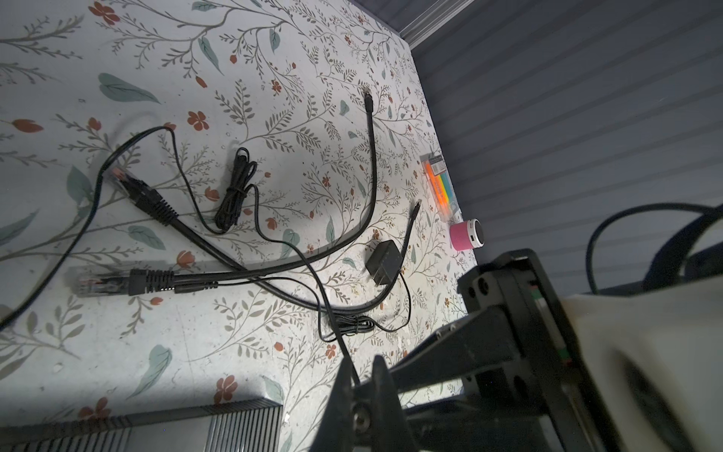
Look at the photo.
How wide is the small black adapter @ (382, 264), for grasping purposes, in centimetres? About 4.3 centimetres, judging by the image.
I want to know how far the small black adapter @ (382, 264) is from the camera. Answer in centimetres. 32.8 centimetres, roughly.
